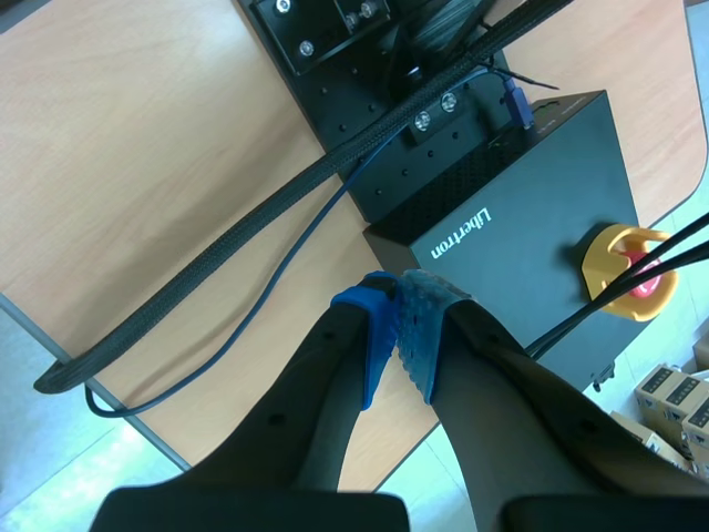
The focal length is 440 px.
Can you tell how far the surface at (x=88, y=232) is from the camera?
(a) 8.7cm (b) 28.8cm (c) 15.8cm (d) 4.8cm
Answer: b
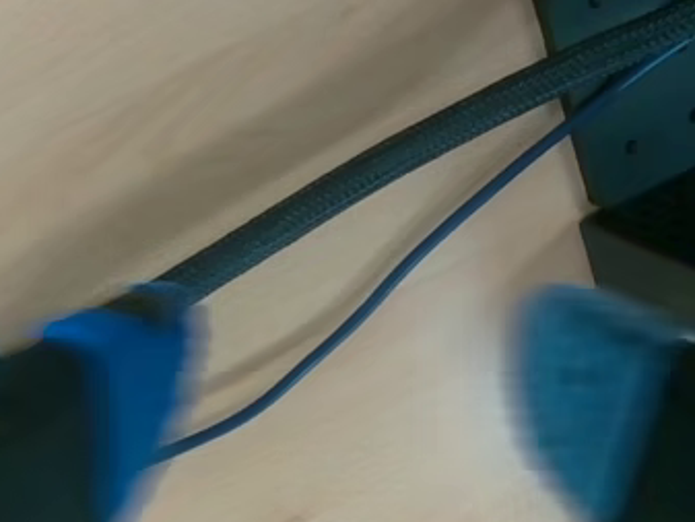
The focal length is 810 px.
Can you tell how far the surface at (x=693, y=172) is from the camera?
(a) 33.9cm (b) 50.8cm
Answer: a
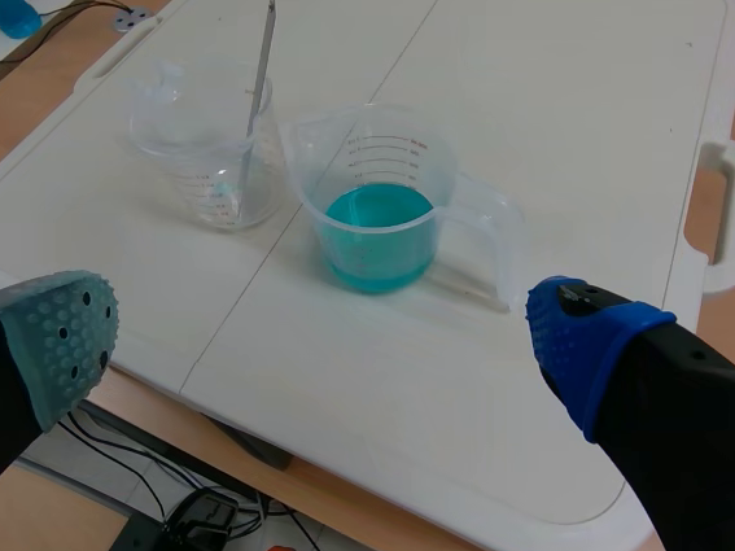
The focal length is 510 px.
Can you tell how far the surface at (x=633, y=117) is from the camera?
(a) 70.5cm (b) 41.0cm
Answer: b
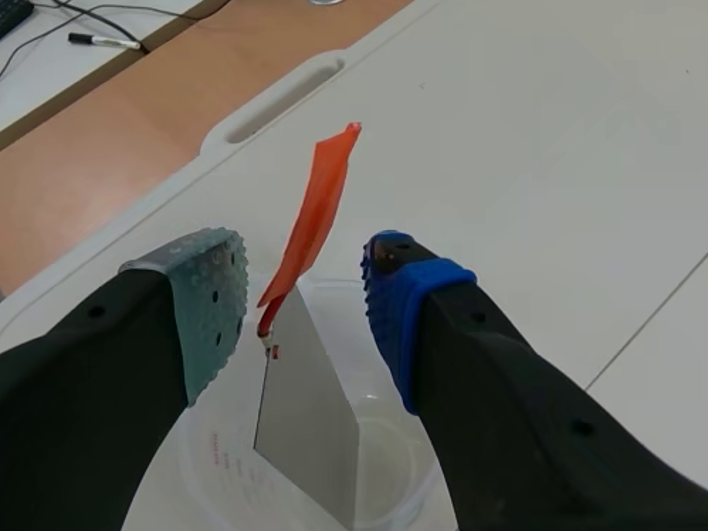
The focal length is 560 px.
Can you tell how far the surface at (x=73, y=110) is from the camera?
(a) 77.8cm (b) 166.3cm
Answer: a
